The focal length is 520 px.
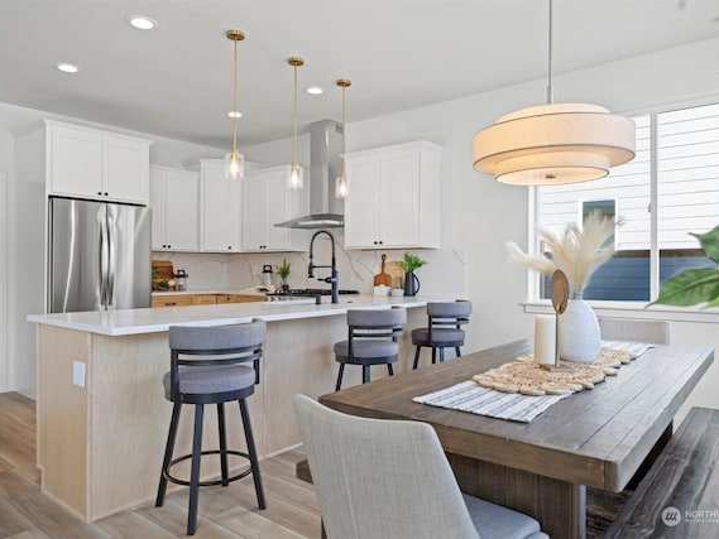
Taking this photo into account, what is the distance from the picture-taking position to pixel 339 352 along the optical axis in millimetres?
3348

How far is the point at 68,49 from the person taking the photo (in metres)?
3.62

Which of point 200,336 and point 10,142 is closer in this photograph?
point 200,336

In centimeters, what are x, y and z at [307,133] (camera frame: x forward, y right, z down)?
(583, -59, -155)

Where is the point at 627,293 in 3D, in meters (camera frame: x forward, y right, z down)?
(3.97, 2.04, 0.18)

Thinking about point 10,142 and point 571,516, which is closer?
point 571,516

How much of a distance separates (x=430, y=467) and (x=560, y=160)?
4.71 ft

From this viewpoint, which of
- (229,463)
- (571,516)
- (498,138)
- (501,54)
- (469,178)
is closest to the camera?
(571,516)

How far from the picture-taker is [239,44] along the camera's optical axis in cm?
356

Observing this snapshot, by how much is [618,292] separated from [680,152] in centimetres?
110

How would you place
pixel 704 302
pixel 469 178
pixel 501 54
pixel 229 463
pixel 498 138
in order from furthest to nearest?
pixel 469 178 > pixel 501 54 > pixel 229 463 > pixel 498 138 > pixel 704 302

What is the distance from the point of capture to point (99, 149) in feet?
15.6

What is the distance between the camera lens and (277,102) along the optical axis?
189 inches

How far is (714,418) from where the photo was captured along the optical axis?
240 centimetres

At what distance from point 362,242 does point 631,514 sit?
378 centimetres

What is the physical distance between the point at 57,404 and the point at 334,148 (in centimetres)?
356

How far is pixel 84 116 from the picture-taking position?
5213mm

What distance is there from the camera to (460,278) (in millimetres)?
4711

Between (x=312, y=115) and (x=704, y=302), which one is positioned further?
(x=312, y=115)

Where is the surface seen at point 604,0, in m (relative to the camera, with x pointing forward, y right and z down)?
(2.99, 1.41, -1.55)

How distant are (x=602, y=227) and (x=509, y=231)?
92.3 inches

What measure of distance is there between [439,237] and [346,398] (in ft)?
11.0

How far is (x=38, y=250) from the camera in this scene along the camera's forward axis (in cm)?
456
